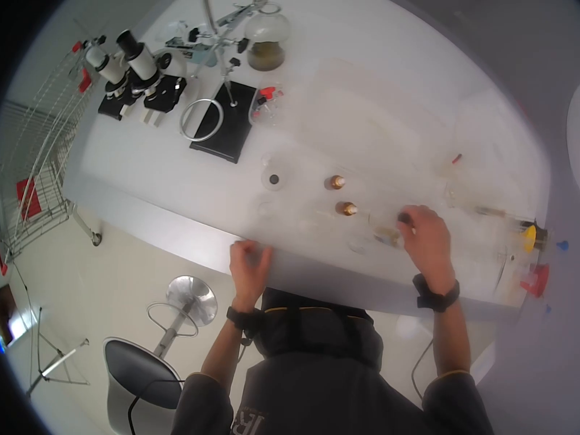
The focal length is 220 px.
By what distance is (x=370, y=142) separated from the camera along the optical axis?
499 millimetres

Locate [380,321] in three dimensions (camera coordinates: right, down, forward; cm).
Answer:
(67.5, 80.0, 147.5)

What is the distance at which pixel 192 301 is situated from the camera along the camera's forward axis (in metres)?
1.326

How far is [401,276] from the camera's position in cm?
57.1

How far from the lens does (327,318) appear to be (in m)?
0.503

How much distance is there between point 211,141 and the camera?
0.575 m

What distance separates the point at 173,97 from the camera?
37.6cm

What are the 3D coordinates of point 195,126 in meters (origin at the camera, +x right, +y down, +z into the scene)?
(-0.233, -0.216, 0.470)

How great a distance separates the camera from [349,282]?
56.6cm

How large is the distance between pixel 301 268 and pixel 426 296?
12.39 inches

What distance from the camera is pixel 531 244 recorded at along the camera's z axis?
47.5 centimetres

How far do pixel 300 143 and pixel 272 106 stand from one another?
0.375 ft

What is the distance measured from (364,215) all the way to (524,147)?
574 mm

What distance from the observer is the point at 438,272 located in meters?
0.280

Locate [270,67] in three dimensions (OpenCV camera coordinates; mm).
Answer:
(-62, -374, 468)

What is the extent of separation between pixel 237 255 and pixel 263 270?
0.059 m
